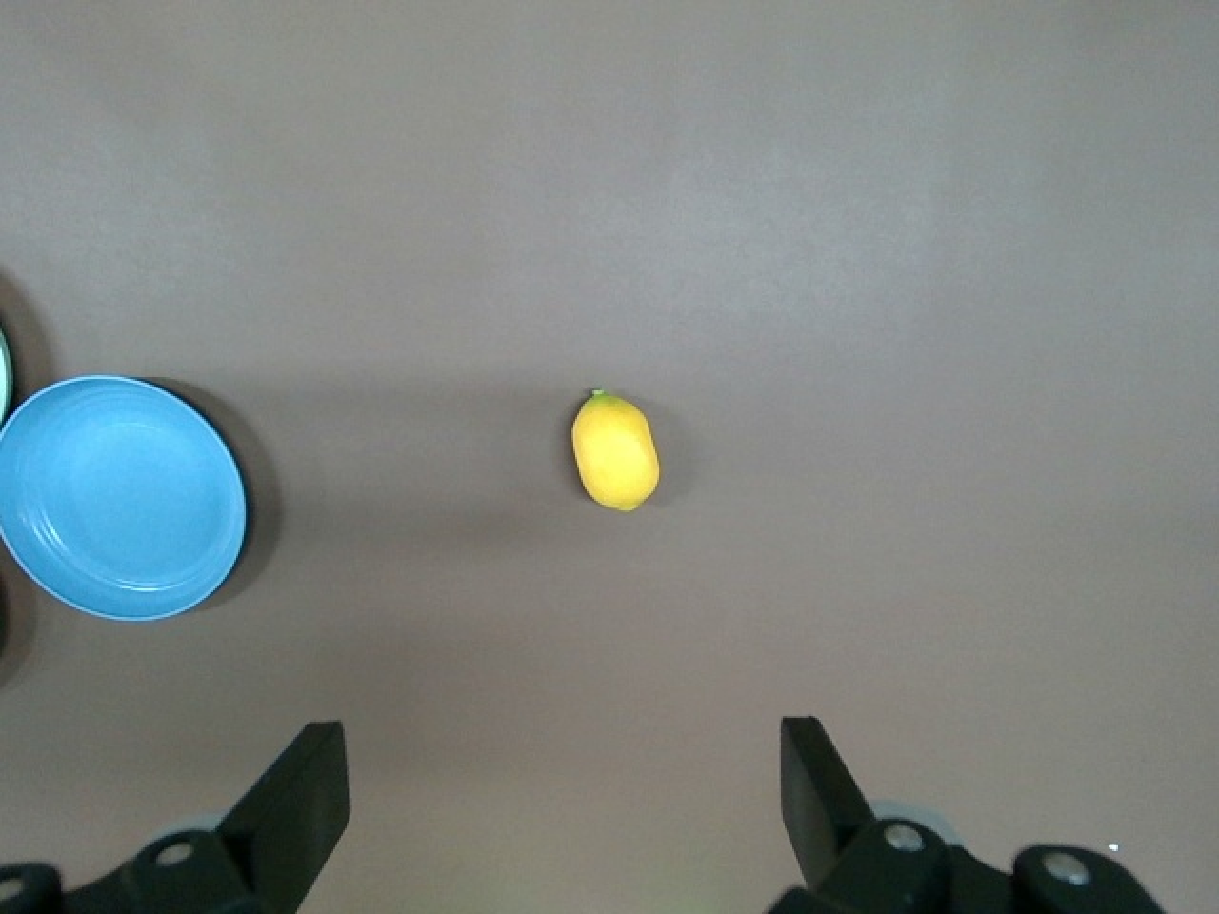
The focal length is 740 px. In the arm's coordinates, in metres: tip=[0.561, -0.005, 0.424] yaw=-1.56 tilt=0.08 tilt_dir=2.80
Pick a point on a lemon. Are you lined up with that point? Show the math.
Lemon: pixel (612, 437)
Where the gripper would land: (607, 444)
Offset right in the image ≈ 0.003 m
Offset up in the image ≈ 0.005 m
Image right, in the arm's axes = (cos(yaw), sin(yaw)) = (cos(-1.56), sin(-1.56)) = (0.011, -1.000)
Image up, in the arm's axes = (-sin(yaw), cos(yaw)) = (1.000, 0.011)
Move = offset right × image right + offset up × image up = 0.003 × (0.011, -1.000) + 0.005 × (1.000, 0.011) = (0.005, -0.003) m
Goal = tip + move = (0.561, -0.005) + (0.005, -0.003) = (0.566, -0.008) m
Length of the move = √(0.005² + (-0.003)²) = 0.006 m
Lined up (within 0.02 m)? 0.006 < 0.02, so yes
